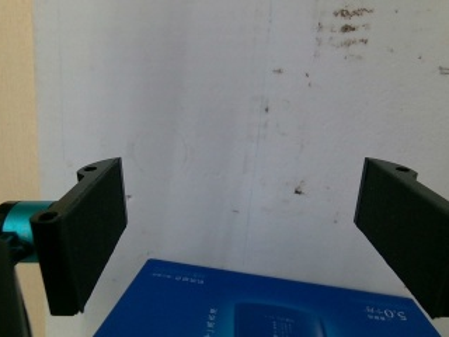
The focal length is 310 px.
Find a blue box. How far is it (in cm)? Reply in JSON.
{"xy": [184, 299], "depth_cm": 24.1}
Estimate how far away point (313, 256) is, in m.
0.276
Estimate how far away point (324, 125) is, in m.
0.251
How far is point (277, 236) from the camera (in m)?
0.276
